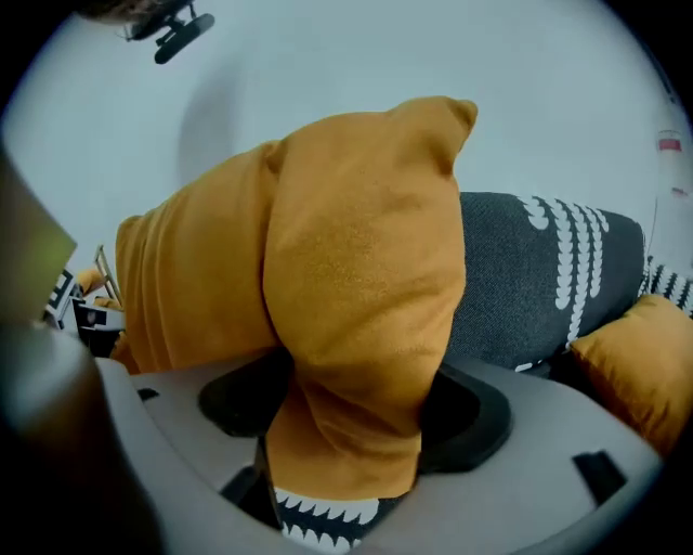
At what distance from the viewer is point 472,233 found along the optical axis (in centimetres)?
16.9

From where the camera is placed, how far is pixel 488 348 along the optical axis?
176 mm

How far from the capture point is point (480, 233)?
6.57 inches
